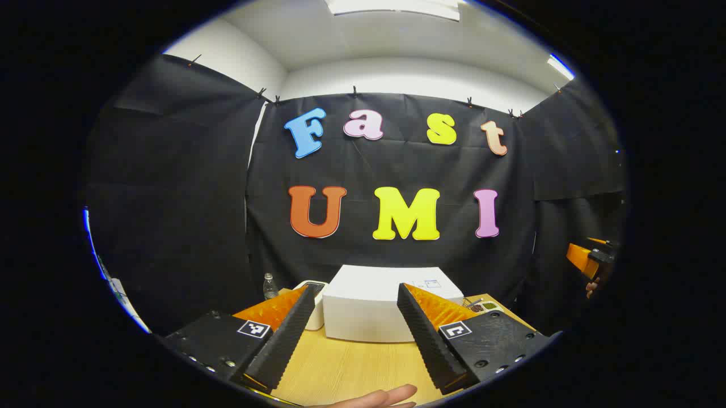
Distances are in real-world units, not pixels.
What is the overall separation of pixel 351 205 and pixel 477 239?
26.10 inches

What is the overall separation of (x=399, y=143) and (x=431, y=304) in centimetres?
91.6

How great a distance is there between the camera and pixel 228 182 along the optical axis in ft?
2.409

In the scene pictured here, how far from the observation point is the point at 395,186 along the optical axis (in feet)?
2.854

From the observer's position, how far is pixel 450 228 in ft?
2.629

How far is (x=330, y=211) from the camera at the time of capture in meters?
0.866

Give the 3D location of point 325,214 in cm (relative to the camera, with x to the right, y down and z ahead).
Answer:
(-16.9, 4.4, 87.0)

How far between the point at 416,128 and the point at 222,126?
104.7 centimetres

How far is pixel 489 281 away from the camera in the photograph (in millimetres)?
710

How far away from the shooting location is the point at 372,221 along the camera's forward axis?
859 millimetres

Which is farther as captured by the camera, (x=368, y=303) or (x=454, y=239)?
(x=454, y=239)

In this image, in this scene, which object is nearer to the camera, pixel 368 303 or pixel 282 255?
pixel 368 303

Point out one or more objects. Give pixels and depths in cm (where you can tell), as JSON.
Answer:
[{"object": "wooden table", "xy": [351, 368]}, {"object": "clear bottle", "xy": [270, 286]}, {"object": "white container", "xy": [317, 313], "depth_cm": 46.3}, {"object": "white microwave oven", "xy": [383, 309], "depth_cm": 38.7}]

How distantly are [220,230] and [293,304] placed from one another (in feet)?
2.871

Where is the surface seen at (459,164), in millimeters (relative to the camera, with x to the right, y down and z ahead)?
(521, -254, 829)

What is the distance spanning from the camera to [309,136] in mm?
915

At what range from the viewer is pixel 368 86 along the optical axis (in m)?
0.962

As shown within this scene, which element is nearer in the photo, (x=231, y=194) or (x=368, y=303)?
(x=368, y=303)
